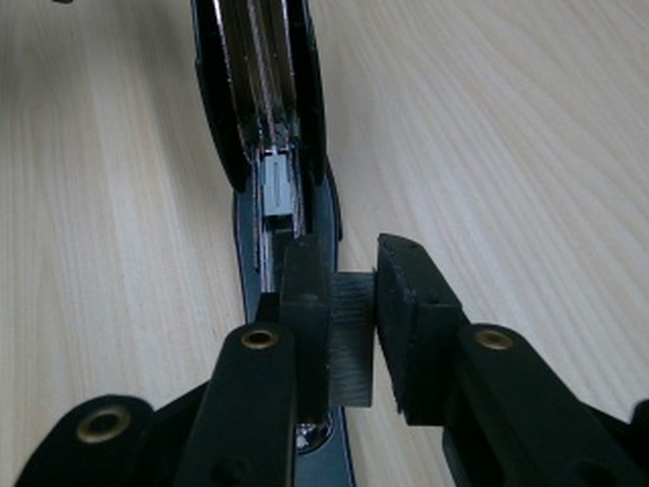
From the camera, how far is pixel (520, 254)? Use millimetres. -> 218 mm, roughly.
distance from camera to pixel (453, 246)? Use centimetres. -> The depth is 22.1 cm.
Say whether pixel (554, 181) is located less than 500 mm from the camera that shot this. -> yes
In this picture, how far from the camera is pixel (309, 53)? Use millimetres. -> 171 mm.
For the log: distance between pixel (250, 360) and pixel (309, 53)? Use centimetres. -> Approximately 13.9 cm.
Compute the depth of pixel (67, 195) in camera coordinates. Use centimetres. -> It's 24.1 cm away.
